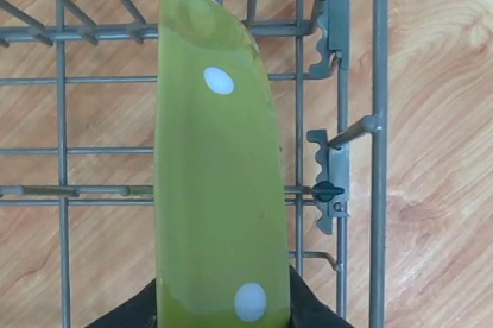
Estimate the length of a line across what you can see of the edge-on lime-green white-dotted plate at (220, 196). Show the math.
Actual size: about 2.4 cm
Edges: (155, 236), (286, 233)
Size in pixels = sqrt((286 - 155)^2 + (236 - 233)^2) = 131 px
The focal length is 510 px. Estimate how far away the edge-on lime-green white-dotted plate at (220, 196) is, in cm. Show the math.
Depth = focal length * actual size / size in pixels = 510 * 2.4 / 131 = 9.3 cm
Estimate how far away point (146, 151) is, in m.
0.315
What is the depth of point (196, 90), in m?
0.096
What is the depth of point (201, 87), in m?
0.097
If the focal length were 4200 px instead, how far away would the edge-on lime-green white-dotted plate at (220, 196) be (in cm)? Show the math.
Depth = focal length * actual size / size in pixels = 4200 * 2.4 / 131 = 76.9 cm
